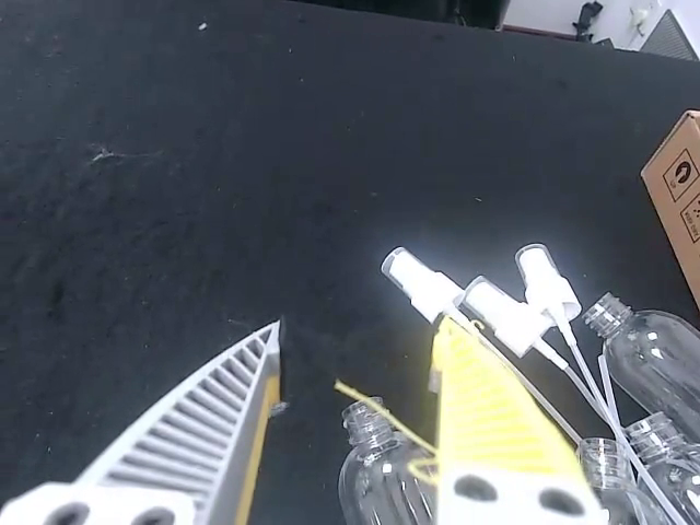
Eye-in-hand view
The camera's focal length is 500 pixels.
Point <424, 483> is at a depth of 0.182 meters.
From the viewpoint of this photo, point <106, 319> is 0.243 meters away.
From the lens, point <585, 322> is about 0.253 meters away.
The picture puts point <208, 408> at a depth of 0.093 meters.
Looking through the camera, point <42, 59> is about 0.357 meters away.
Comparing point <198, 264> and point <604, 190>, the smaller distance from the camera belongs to point <198, 264>.
